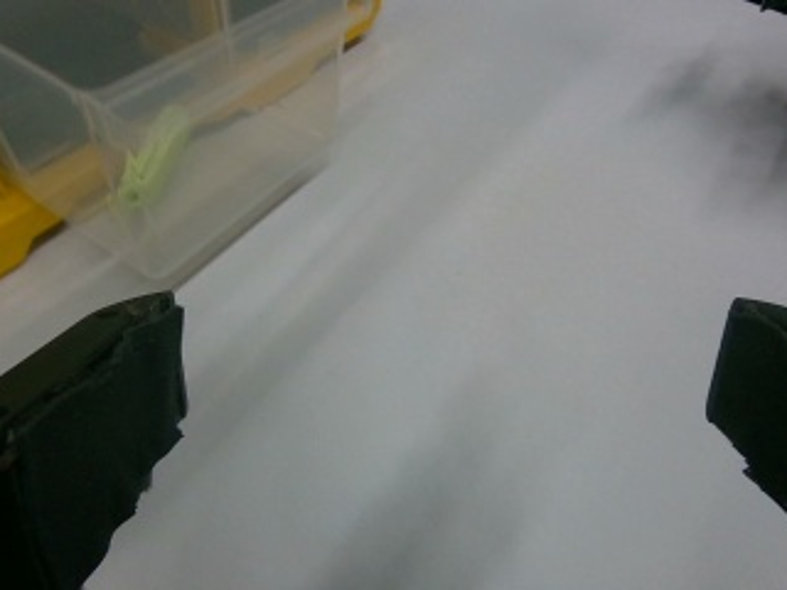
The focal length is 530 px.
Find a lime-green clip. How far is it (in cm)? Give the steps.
Position in the image: (151, 165)
Opposite edges: (128, 208), (179, 107)
Span in the image = √((179 - 128)² + (208 - 107)²) = 113 px
True span ≈ 3.6 cm
Distance from the camera = focal length × true span / span in the image = 530 × 3.6 / 113 = 16.9 cm
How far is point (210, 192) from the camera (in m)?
0.193
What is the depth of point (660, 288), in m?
0.259
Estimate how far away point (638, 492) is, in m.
0.196
